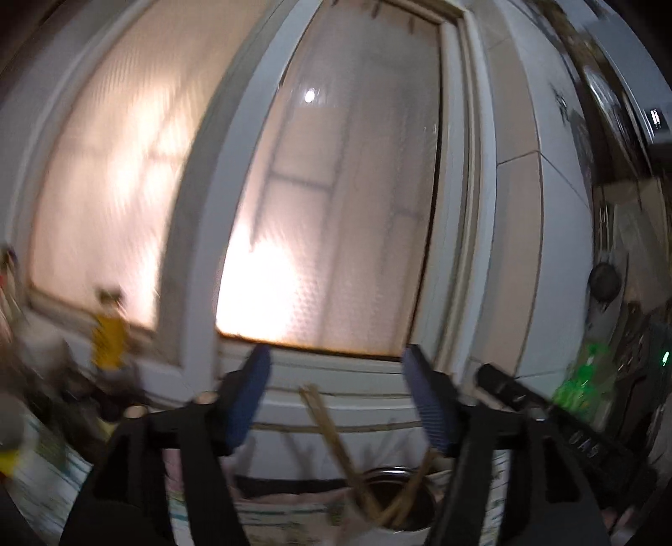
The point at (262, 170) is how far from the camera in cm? 32.8 cm
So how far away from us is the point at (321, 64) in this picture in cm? 32.9 cm
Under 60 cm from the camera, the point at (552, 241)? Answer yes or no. yes
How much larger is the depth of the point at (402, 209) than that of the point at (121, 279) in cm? 14.2 cm
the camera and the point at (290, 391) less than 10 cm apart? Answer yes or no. no
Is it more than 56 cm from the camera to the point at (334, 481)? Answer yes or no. no
